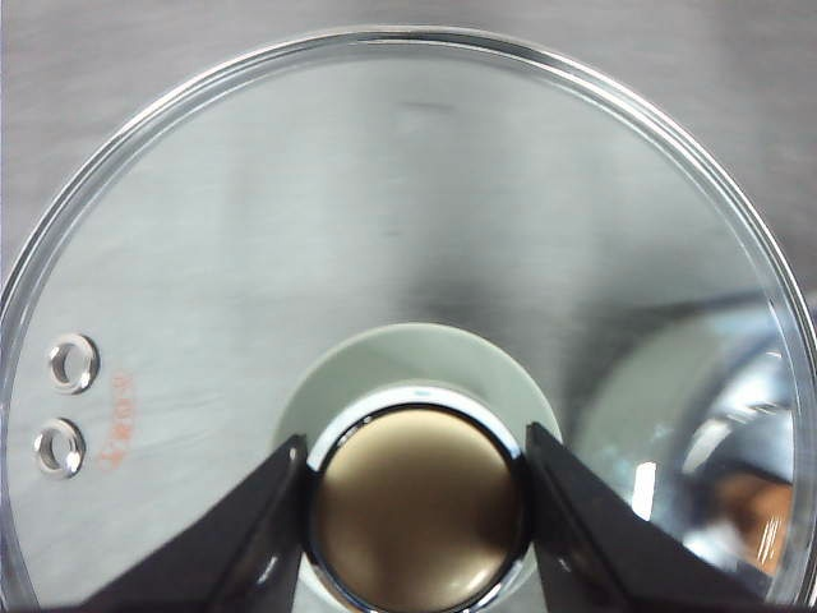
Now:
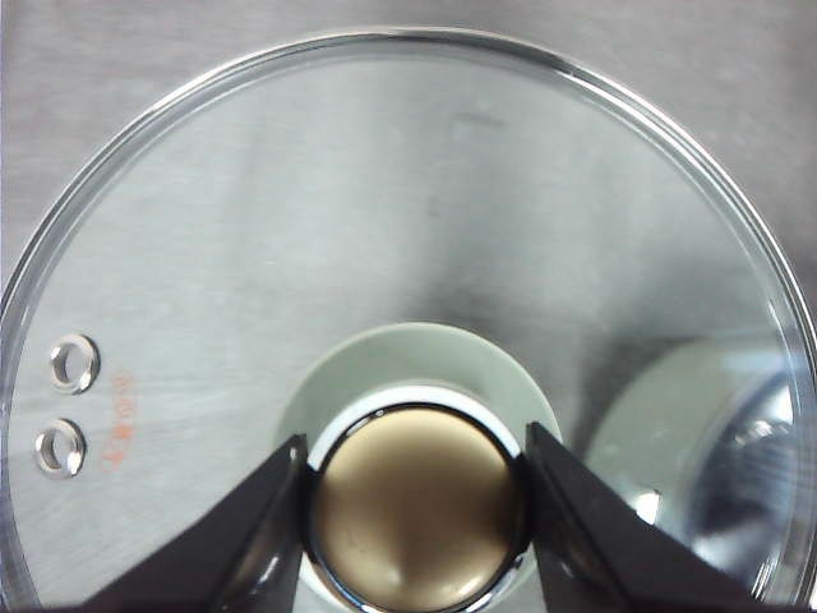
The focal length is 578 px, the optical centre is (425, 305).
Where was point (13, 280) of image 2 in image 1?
moved
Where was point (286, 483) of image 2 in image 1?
on the gripper
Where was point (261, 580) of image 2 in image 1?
on the gripper
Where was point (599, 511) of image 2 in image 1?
on the gripper
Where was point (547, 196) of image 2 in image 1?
[526, 184]
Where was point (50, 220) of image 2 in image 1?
moved
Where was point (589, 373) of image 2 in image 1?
[580, 355]
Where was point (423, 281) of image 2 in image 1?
[410, 278]
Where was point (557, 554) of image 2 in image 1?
on the gripper
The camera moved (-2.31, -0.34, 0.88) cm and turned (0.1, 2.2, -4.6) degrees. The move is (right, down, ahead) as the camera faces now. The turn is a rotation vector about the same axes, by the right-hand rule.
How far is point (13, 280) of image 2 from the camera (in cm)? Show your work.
In image 1: it moved, so can't triangulate
Depth: about 14.6 cm
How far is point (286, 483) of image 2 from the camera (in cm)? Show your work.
In image 1: it moves with the camera, so can't triangulate
Depth: about 10.2 cm
